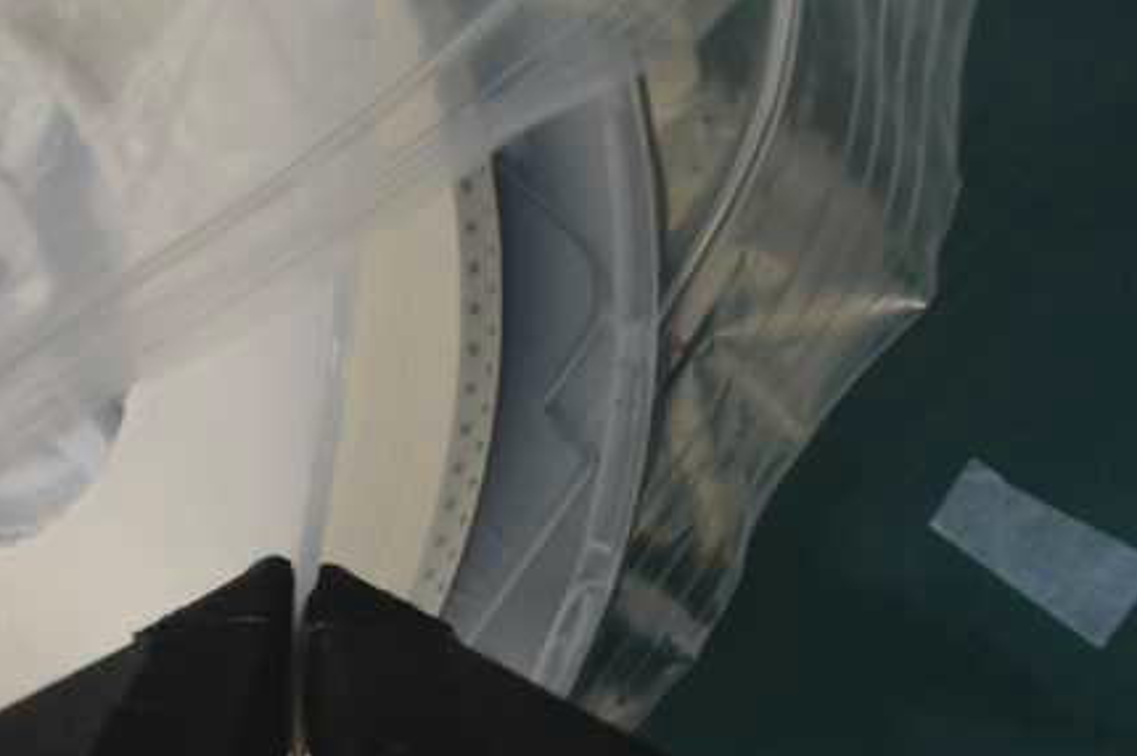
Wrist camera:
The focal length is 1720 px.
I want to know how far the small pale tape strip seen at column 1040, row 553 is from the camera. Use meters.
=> Approximately 0.146 m.
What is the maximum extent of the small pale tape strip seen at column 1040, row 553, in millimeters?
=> Approximately 18 mm.
